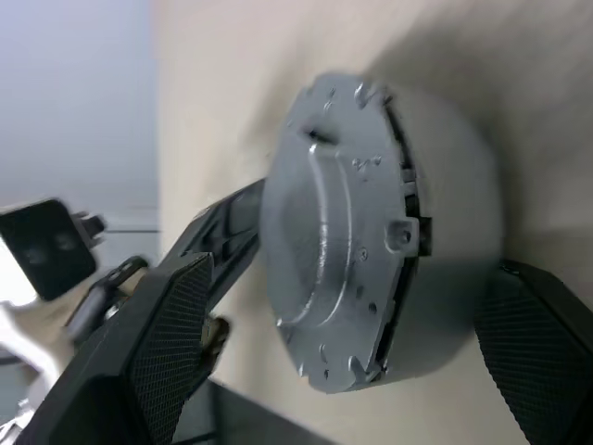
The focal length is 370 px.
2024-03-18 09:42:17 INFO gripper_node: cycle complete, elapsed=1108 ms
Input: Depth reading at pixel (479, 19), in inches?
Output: 3.9 inches.
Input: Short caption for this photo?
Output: Grey round device between gripper fingers
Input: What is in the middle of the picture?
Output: It is a thick, round grey object with a flat face that has a raised, curved shape and small holes.
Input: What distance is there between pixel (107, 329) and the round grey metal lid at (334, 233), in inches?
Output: 2.0 inches.
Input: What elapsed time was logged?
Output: 1108 ms
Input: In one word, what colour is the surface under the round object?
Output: Beige
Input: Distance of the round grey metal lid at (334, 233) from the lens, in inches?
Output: 3.5 inches.
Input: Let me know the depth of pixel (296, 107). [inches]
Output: 4.3 inches.
